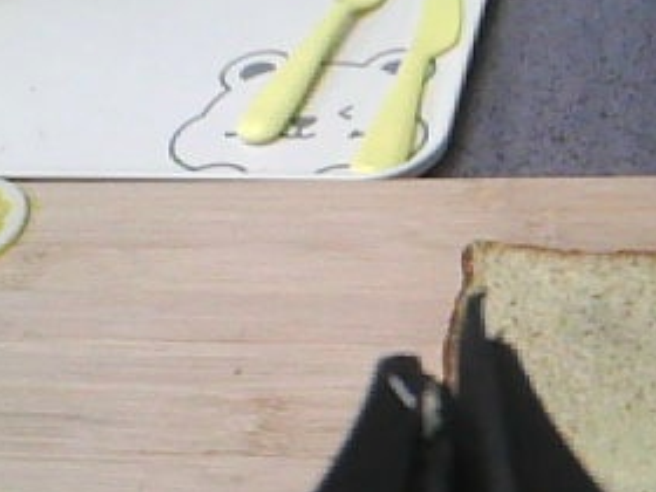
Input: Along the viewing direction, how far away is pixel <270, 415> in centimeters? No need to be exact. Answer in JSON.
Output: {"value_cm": 37}
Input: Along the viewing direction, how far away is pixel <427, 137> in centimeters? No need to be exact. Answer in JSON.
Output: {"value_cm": 48}
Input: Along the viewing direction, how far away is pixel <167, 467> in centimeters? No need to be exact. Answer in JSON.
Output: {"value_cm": 36}
